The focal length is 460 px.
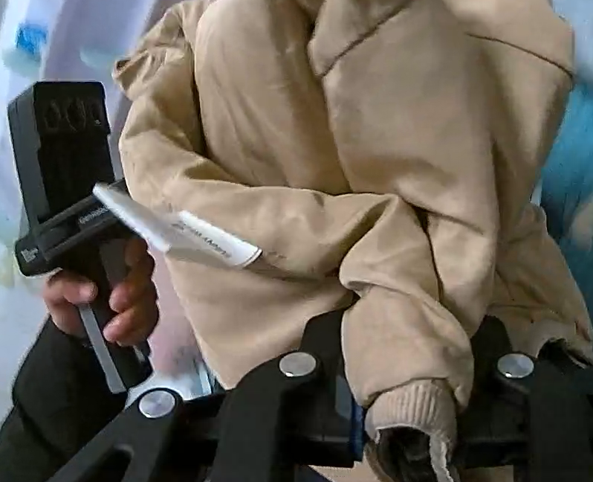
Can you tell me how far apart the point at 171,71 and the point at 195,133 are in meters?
0.020

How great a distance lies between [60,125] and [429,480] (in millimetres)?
289

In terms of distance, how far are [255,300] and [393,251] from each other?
3.8 cm

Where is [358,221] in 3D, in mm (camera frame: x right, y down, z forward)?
(13, -4, 99)

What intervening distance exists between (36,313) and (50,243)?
122.2 centimetres

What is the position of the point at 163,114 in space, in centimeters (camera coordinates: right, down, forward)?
(-4.0, -3.5, 12.7)

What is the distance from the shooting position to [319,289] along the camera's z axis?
0.349 ft

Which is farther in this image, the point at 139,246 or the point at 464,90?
the point at 139,246

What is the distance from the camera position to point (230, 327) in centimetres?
12.0

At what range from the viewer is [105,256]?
29.9 cm

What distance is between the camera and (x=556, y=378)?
7.1cm

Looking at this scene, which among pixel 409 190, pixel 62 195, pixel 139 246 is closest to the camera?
pixel 409 190

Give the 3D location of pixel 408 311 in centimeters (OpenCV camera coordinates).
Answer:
(2.1, 1.4, 8.4)

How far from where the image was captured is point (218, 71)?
11.3cm

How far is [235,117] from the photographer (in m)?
0.115

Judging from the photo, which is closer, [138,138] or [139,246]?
[138,138]

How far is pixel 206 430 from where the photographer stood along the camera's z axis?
3.09 inches

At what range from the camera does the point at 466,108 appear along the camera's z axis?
8.8 centimetres

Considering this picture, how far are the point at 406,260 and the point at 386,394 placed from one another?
0.094ft

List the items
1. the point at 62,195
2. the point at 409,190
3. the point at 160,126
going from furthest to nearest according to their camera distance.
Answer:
1. the point at 62,195
2. the point at 160,126
3. the point at 409,190

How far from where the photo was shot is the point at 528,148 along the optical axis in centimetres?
9.4

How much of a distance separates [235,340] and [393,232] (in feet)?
0.175

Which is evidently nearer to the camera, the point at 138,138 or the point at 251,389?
the point at 251,389
